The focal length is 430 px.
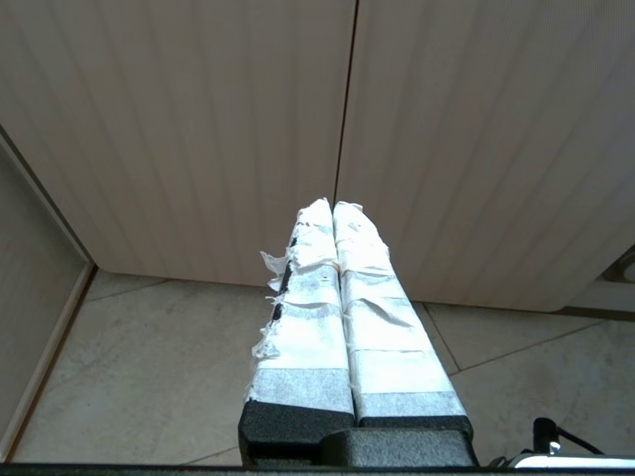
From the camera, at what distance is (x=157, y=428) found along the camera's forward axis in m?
0.70

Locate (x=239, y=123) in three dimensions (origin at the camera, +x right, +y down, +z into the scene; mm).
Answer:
(-91, -132, 501)

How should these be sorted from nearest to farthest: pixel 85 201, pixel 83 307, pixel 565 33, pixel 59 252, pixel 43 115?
pixel 565 33 → pixel 43 115 → pixel 85 201 → pixel 59 252 → pixel 83 307

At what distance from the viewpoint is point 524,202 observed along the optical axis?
569mm

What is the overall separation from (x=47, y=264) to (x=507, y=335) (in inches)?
33.21

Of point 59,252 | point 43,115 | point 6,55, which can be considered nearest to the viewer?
point 6,55

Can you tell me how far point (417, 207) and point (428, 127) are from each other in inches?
5.38

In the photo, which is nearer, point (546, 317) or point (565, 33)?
point (565, 33)

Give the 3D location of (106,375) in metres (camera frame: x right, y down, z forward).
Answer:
(-0.379, 0.247, 0.753)

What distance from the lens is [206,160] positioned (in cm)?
55.3

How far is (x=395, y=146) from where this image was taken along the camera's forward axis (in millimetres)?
509

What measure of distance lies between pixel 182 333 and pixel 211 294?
97 millimetres

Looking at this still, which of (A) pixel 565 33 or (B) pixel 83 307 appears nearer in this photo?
(A) pixel 565 33

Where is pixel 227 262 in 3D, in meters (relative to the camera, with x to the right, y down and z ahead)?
(-0.158, 0.044, 0.756)

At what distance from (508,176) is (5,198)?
0.69 meters

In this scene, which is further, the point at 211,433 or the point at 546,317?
the point at 546,317

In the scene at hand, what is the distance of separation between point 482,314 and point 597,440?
0.27 meters

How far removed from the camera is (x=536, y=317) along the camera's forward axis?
0.86 meters

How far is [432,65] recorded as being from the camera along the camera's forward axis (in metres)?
0.42

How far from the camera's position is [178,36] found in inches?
16.42

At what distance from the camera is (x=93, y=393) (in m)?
0.73

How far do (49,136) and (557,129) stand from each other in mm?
601

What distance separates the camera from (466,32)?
0.39 metres
